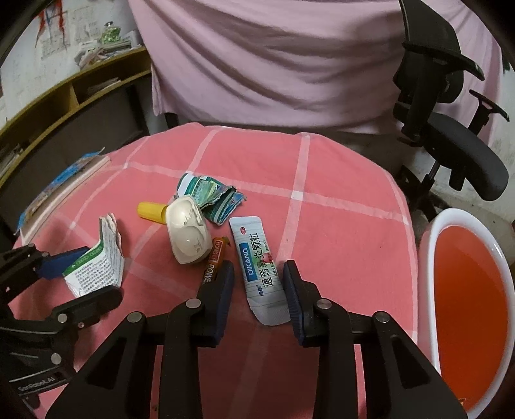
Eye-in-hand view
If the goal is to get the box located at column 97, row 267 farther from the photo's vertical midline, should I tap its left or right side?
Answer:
right
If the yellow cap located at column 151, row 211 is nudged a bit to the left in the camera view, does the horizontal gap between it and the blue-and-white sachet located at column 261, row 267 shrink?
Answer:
no
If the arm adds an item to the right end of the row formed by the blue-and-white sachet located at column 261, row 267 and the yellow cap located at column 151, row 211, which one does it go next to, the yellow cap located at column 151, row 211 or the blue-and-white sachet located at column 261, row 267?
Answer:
the blue-and-white sachet
